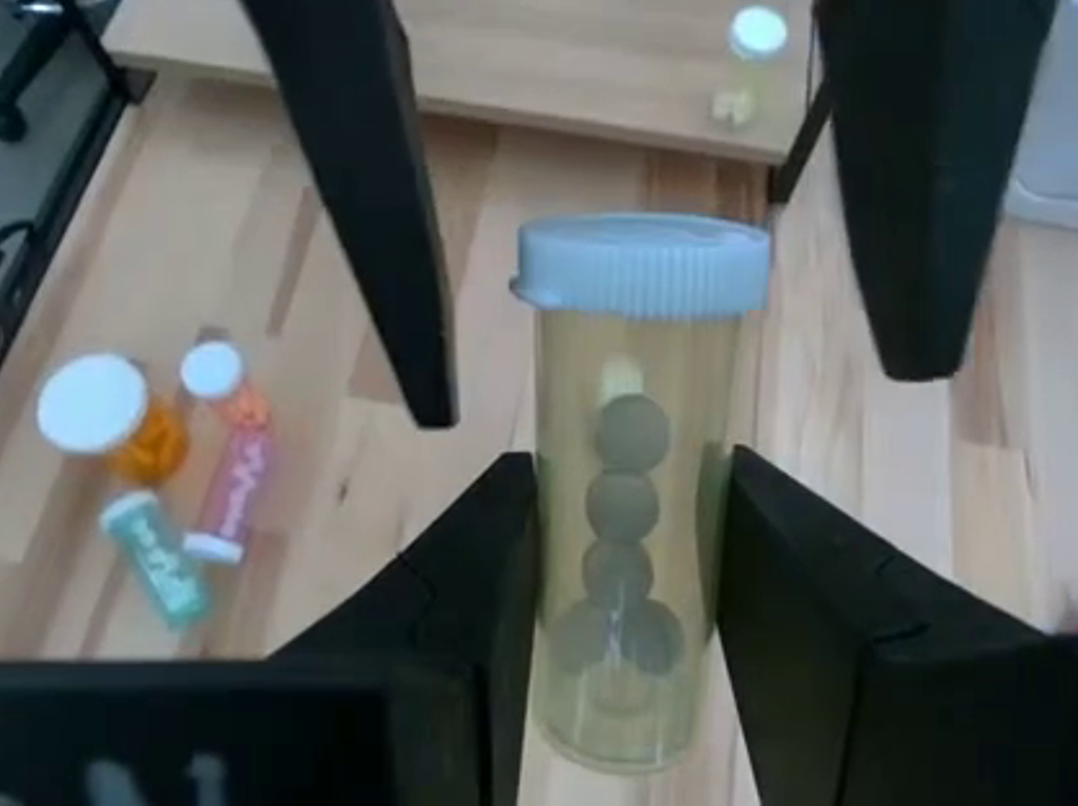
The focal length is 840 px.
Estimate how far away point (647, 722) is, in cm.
9.5
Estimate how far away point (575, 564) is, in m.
0.09
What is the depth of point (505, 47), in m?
0.48
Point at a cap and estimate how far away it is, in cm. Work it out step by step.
Position in the image: (655, 267)
Endpoints: (518, 267), (769, 267)
Size in the image = 769 − 518 = 251 px
Physical size ≈ 2.6 cm
Distance = focal length × physical size / size in the image = 840 × 2.6 / 251 = 8.7 cm
